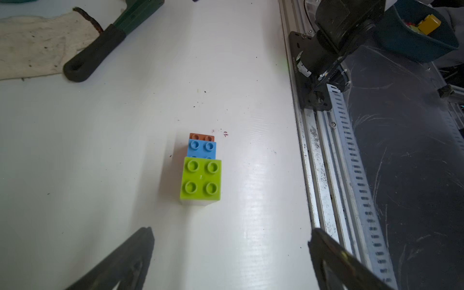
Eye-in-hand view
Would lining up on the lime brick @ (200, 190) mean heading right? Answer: Nope.
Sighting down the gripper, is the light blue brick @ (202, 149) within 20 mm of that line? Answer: Nope.
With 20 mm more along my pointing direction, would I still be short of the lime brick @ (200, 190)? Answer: Yep.
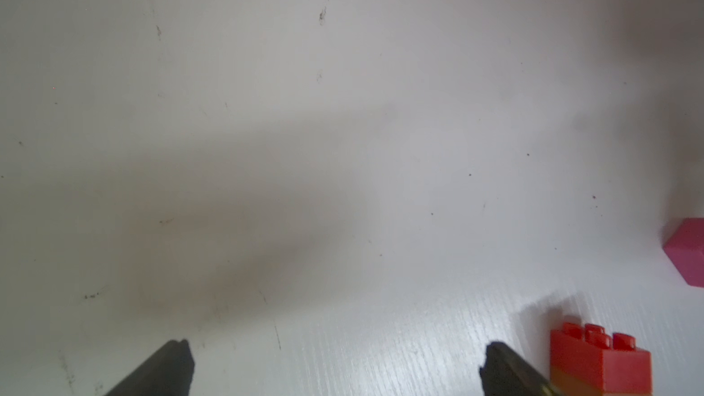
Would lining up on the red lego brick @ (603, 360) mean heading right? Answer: Yep.
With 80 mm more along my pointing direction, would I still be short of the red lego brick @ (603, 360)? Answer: Nope.
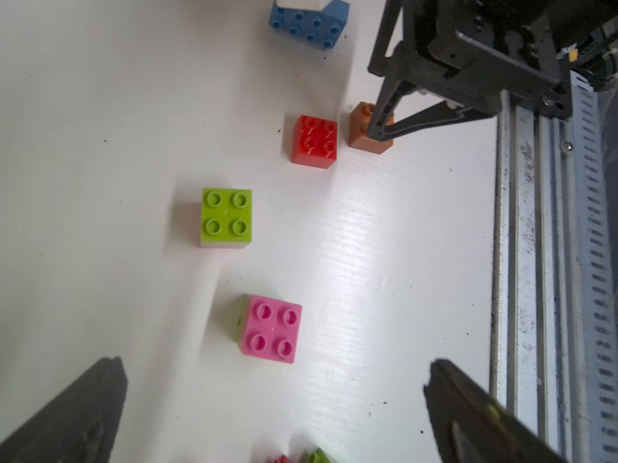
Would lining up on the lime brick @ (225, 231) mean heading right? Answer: Nope.
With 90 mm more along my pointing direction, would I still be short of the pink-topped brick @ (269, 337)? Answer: Nope.
